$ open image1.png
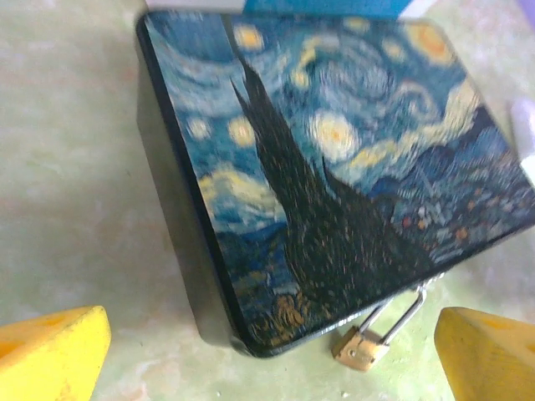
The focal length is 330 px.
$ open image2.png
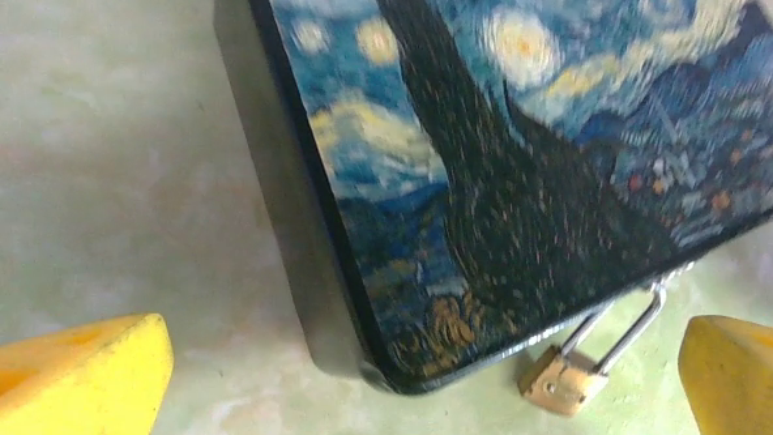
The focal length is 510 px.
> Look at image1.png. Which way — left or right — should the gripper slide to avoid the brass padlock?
left
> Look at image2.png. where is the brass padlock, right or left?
right
